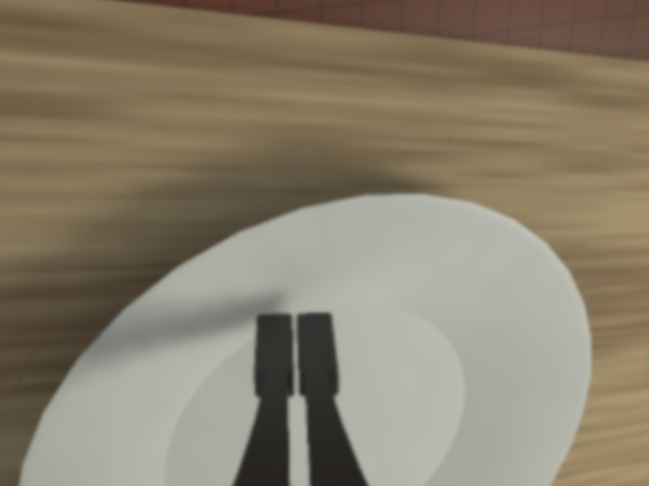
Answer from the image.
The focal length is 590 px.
### With depth held fixed, what translation aligns the gripper with the plate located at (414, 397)? Reply in plain English.
Just 4.1 centimeters right and 4.8 centimeters down.

### With depth held fixed, what translation aligns the gripper with point (618, 423)? Reply in plain English.
Just 13.9 centimeters right and 9.6 centimeters down.

### What's the depth of the plate in this frame? Reply in plain English.
Roughly 19.6 centimeters.

### What's the remaining forward stroke to point (618, 423)? Reply in plain English.
Something like 5.3 centimeters.

